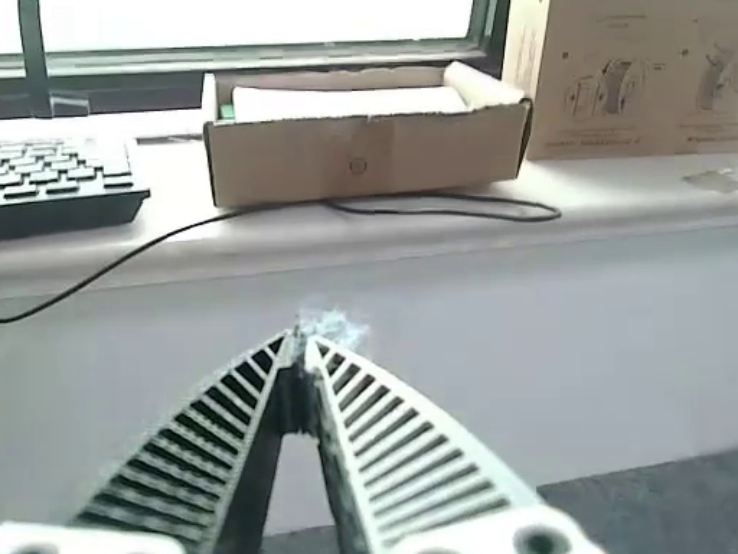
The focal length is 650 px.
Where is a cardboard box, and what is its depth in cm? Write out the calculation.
Location: (352, 155)
Edge pixels: (205, 141), (526, 126)
Size in pixels = sqrt((526 - 205)^2 + (141 - 126)^2) = 321 px
True size: about 18.4 cm
Distance = focal length * true size / size in pixels = 650 * 18.4 / 321 = 37.3 cm
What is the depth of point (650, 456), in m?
0.55
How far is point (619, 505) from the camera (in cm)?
52.0
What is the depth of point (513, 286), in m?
0.44
